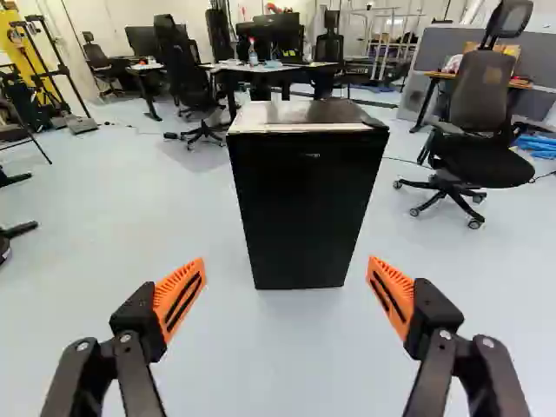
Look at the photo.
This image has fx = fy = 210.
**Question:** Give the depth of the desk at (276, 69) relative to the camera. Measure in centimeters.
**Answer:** 195.2 cm.

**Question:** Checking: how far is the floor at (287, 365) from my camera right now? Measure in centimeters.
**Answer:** 83.1 cm.

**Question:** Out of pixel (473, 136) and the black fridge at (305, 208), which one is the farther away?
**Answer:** Pixel (473, 136).

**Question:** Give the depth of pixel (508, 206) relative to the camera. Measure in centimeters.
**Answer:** 162.2 cm.

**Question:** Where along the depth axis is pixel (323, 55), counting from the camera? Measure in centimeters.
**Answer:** 282.8 cm.

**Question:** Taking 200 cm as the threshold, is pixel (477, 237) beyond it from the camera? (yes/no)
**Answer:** No.

